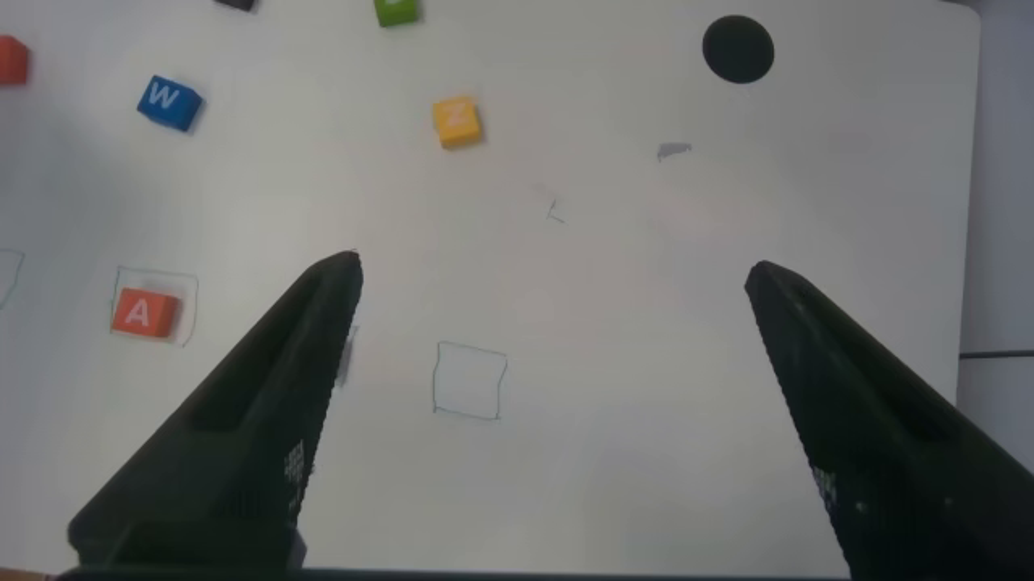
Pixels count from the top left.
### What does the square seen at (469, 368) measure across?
about 4.8cm

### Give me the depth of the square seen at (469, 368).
about 37.3cm

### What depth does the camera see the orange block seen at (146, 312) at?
about 35.1cm

